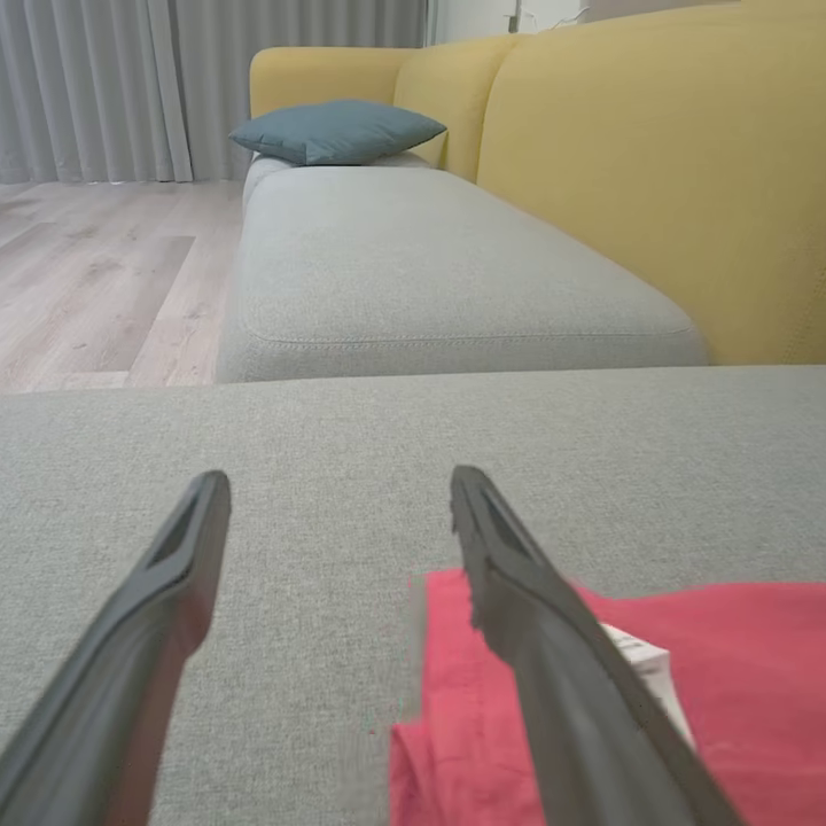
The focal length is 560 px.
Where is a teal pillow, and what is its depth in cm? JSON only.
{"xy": [340, 133], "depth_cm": 152.1}
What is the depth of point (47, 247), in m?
2.108
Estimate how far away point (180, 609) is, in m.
0.079
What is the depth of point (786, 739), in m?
0.169
